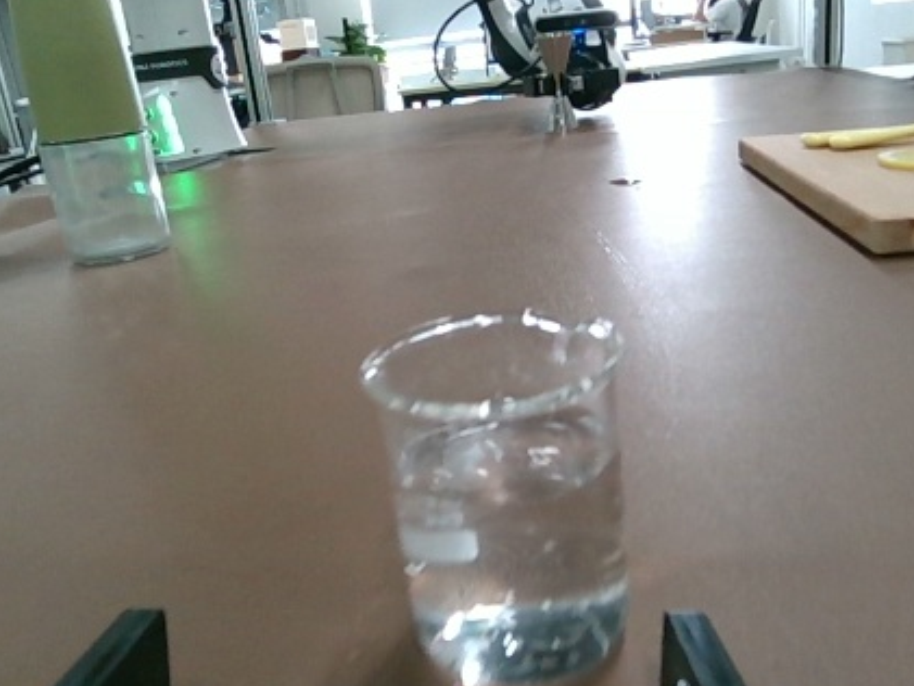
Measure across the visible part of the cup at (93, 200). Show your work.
True span: about 6.9 cm
Edges: (55, 210), (158, 185)
Span in pixels = sqrt((158 - 55)^2 + (210 - 185)^2) = 106 px
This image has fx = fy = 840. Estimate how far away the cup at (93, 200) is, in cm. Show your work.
Distance = focal length * true span / span in pixels = 840 * 6.9 / 106 = 54.7 cm
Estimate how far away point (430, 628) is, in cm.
16.7
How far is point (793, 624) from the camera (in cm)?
16.6
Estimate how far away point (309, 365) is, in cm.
33.7
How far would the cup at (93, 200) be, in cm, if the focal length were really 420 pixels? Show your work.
Distance = focal length * true span / span in pixels = 420 * 6.9 / 106 = 27.3 cm
